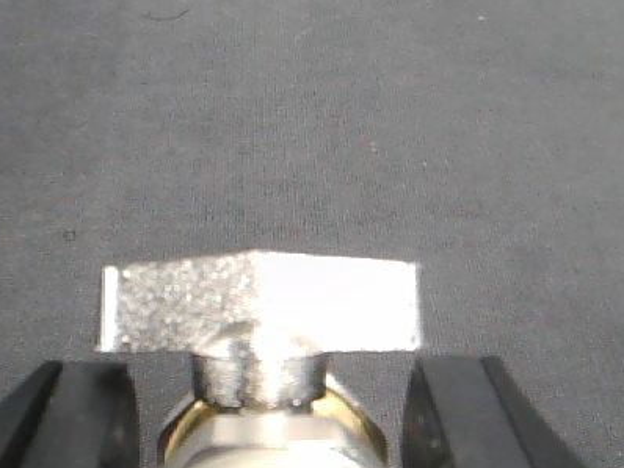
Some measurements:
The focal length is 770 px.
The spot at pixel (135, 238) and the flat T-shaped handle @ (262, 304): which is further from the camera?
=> the spot at pixel (135, 238)
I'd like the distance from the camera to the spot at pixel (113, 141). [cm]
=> The spot at pixel (113, 141) sits about 54.3 cm away.
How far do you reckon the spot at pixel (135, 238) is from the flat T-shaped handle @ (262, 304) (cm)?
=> Just about 38.1 cm.
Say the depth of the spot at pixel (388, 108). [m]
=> It's roughly 0.568 m from the lens.
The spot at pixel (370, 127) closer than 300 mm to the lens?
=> no
